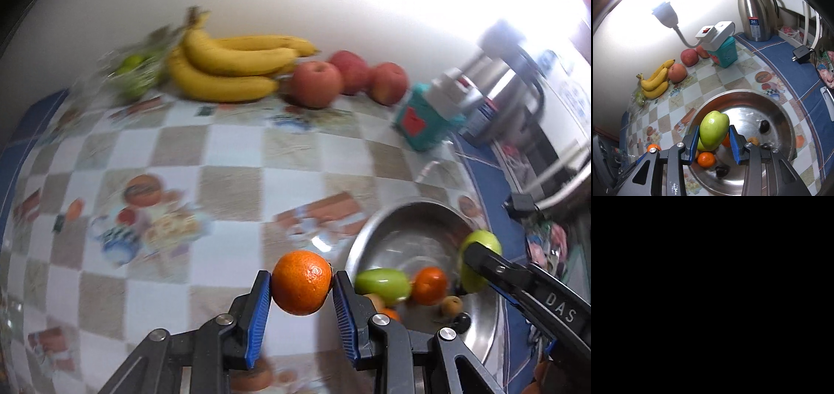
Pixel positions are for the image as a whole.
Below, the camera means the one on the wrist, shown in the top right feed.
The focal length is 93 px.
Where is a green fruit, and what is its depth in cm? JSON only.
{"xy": [714, 132], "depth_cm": 10.2}
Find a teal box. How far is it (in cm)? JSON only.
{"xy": [723, 52], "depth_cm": 23.4}
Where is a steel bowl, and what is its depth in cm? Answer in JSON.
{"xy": [782, 111], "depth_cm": 14.5}
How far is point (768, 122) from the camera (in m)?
0.163
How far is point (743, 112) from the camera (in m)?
0.208
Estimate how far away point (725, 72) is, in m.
0.279
